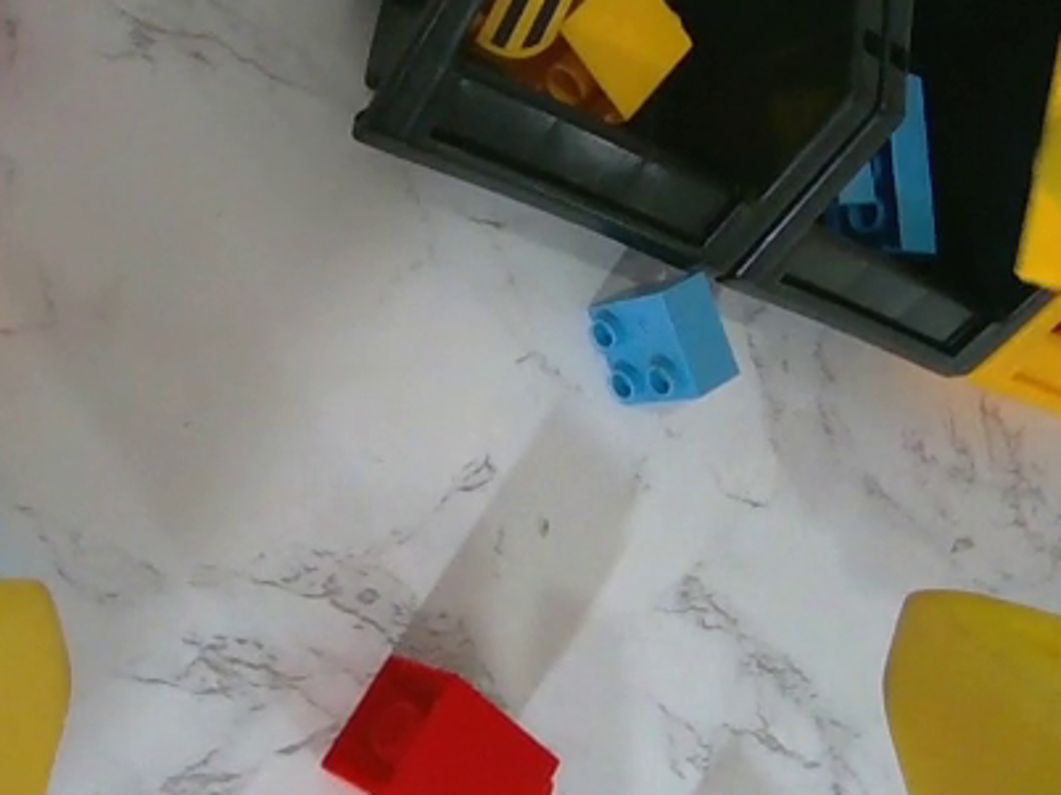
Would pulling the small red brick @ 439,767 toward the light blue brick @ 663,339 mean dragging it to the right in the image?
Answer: yes
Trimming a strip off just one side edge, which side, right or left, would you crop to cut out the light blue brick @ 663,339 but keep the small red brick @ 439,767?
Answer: right
